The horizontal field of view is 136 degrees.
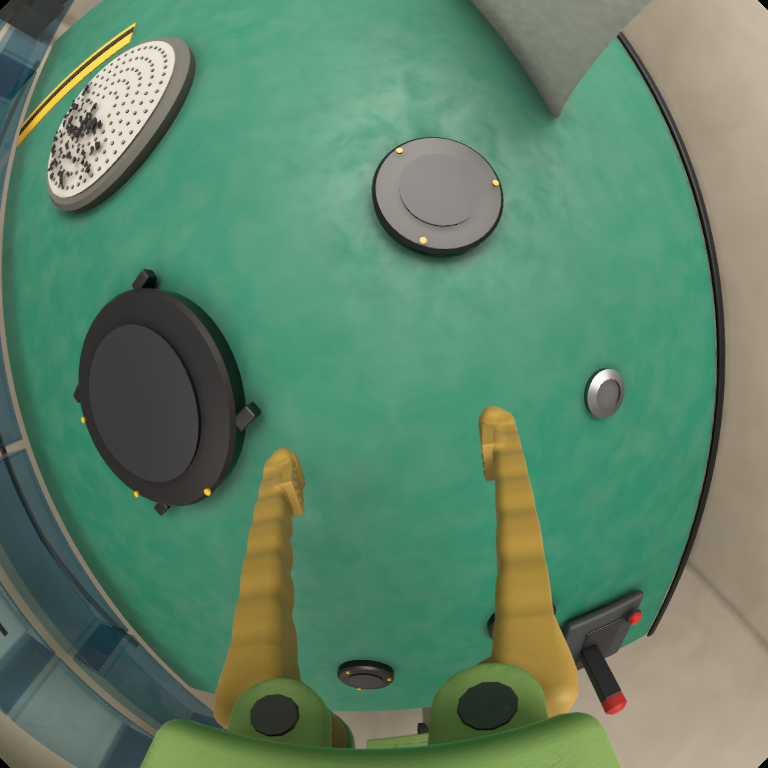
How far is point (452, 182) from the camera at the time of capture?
0.247 meters

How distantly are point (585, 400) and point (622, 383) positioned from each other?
52 millimetres

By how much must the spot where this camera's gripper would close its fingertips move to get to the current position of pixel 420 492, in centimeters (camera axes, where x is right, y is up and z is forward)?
(3.6, -8.1, 16.1)

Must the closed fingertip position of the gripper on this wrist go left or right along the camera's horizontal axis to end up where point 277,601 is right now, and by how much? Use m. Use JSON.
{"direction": "left", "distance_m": 0.030}

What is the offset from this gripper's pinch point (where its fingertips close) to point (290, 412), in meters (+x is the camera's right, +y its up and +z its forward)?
(-0.097, 0.006, 0.147)

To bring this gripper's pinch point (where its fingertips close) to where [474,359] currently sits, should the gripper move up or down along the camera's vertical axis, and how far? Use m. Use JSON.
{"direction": "up", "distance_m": 0.059}

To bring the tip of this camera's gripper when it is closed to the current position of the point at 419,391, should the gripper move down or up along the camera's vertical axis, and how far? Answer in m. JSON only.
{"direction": "up", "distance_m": 0.028}

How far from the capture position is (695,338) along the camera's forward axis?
0.288 meters

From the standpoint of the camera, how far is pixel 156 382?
10.90 inches

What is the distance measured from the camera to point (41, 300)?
294 mm

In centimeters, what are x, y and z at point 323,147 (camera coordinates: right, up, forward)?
(-6.1, 24.0, 26.3)

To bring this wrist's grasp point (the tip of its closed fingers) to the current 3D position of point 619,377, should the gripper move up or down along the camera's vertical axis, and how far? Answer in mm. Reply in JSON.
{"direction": "up", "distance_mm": 42}

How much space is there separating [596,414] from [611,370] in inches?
2.02

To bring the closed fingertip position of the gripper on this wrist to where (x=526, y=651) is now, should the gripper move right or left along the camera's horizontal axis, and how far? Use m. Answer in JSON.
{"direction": "right", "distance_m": 0.022}

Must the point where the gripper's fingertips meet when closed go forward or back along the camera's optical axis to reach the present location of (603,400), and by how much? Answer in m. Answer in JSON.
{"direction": "forward", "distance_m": 0.129}

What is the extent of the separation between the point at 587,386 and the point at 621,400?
52 millimetres

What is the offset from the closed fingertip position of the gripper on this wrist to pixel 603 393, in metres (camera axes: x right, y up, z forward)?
(0.238, 0.025, 0.128)

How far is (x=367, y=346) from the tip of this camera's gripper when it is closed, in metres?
0.151

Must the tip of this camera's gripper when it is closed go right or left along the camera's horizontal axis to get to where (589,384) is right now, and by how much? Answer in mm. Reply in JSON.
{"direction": "right", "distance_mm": 217}

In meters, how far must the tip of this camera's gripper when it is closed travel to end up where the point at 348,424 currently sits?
0.153
